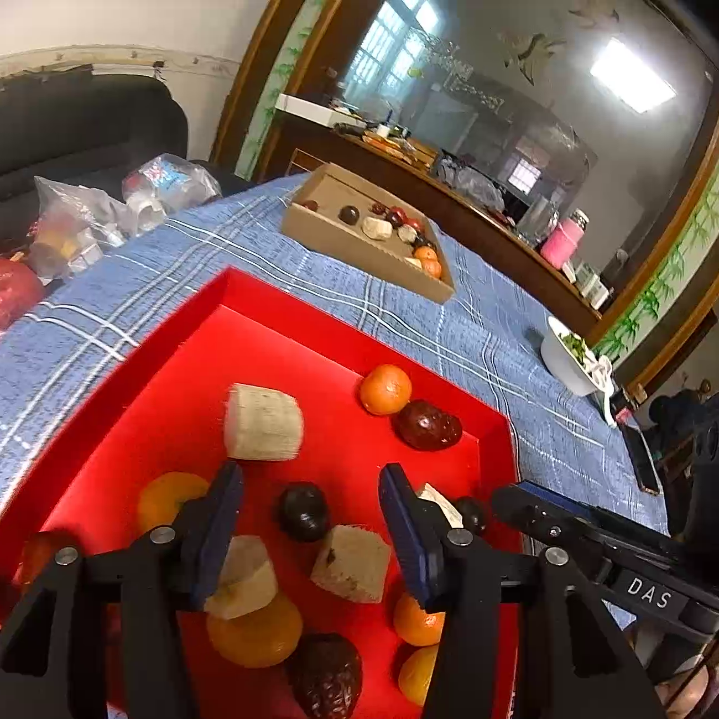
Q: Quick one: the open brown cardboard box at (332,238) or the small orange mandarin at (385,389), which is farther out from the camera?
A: The open brown cardboard box
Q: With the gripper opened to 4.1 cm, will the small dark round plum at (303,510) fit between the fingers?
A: Yes
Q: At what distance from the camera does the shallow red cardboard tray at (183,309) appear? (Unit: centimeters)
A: Approximately 17.1 cm
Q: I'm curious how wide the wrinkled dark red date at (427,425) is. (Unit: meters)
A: Approximately 0.030 m
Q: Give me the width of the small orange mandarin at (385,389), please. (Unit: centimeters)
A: Approximately 3.4 cm
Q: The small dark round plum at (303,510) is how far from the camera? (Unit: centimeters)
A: Approximately 13.5 cm
